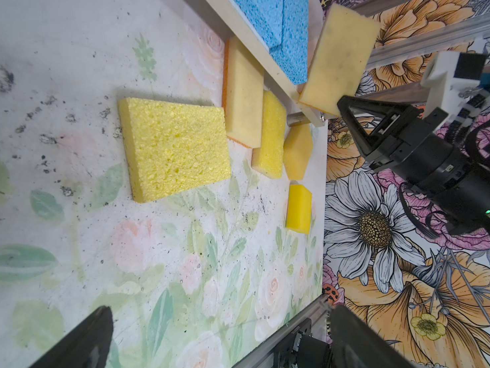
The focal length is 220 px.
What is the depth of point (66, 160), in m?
0.149
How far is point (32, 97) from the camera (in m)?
0.135
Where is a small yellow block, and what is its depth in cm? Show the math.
Location: (300, 196)
Endpoints: (297, 232), (301, 185)
Span in pixels = √((301 − 297)² + (232 − 185)²) = 47 px
Real span ≈ 8.9 cm
Distance = focal length × real span / span in pixels = 220 × 8.9 / 47 = 41.7 cm
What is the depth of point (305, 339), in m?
0.457
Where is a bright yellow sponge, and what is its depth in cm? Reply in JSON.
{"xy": [267, 164], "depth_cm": 34.2}
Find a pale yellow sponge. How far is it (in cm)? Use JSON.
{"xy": [176, 146], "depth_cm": 20.5}
